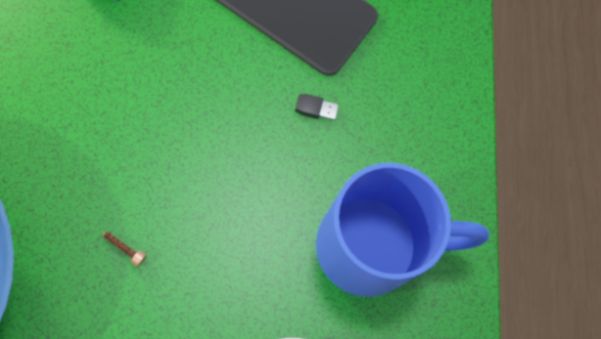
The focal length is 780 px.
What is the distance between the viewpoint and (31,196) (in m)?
0.566

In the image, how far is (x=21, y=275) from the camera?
1.803ft

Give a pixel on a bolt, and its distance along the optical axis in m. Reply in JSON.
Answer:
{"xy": [126, 249], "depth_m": 0.555}

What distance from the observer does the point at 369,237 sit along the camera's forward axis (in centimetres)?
58.1

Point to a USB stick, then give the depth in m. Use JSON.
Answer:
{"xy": [315, 106], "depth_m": 0.599}

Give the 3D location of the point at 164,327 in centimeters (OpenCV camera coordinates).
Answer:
(-9.5, 11.1, 55.1)

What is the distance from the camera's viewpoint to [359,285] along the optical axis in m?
0.534

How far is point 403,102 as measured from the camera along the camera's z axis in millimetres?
618

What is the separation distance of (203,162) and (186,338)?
0.129 meters

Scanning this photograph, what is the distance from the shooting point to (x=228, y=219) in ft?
1.894

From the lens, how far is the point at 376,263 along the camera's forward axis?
57.6cm

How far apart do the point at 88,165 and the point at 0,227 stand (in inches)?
3.38

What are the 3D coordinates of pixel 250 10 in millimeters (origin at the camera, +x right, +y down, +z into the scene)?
(-40, -127, 617)

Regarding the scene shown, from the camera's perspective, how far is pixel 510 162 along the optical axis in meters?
1.372
